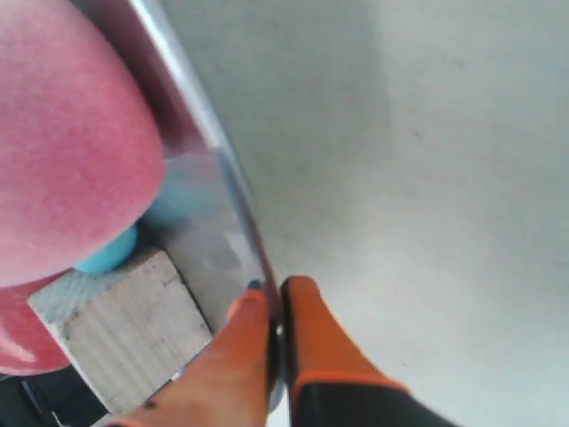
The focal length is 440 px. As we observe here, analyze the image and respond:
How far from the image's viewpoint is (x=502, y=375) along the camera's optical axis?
0.14 metres

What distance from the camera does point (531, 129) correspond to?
0.344 ft

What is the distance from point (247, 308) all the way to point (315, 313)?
0.58 inches

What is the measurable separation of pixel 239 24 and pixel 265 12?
0.053 ft

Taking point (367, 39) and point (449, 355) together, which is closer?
point (367, 39)

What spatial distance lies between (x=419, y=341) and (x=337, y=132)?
3.34 inches

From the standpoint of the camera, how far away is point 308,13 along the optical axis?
138mm

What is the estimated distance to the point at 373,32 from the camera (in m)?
0.12

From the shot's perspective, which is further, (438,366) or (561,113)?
(438,366)

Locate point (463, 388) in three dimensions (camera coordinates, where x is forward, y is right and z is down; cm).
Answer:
(16.0, 6.5, 6.9)

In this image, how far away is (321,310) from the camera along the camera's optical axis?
9.6 cm

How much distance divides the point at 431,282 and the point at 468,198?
3.7 centimetres

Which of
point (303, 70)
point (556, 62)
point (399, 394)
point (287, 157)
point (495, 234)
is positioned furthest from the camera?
point (287, 157)

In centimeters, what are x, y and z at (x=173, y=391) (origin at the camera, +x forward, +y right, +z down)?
(6.7, -1.7, 3.0)

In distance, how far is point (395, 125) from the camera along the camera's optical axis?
13.3 centimetres

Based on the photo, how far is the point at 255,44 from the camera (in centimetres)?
16.2

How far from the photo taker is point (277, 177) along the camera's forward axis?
18.9cm

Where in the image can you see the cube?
(125, 325)
